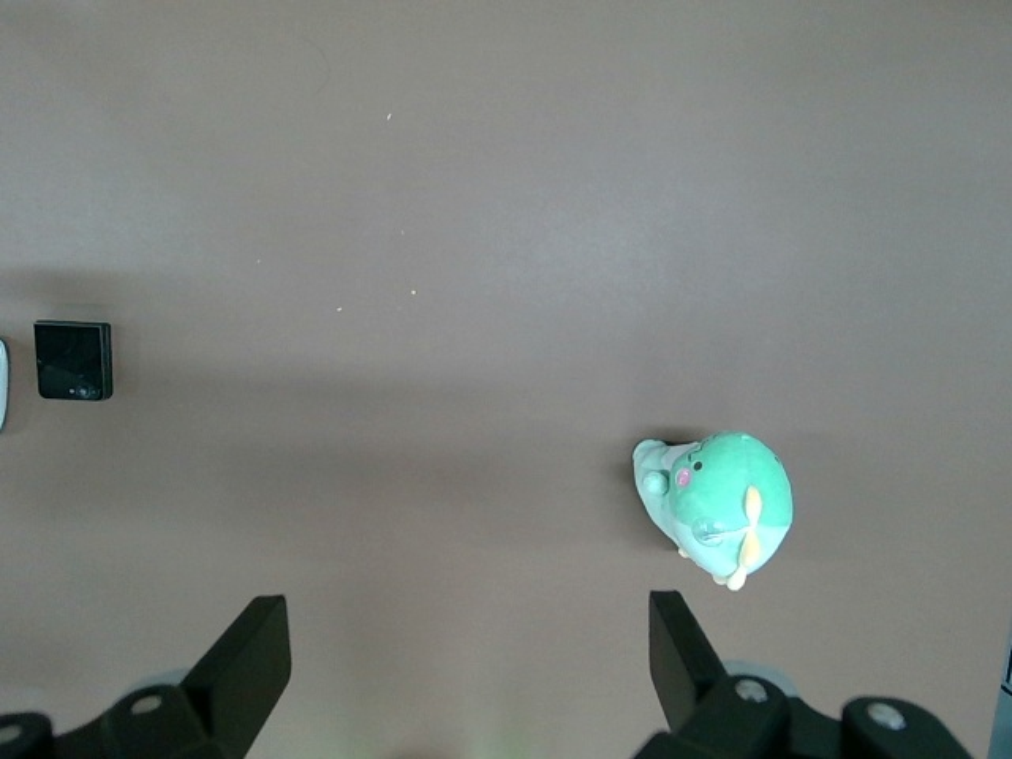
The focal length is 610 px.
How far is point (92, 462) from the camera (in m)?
0.677
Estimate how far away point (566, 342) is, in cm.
65.5
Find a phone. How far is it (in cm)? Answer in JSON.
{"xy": [73, 362], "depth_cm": 64.7}
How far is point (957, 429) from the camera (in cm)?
66.4
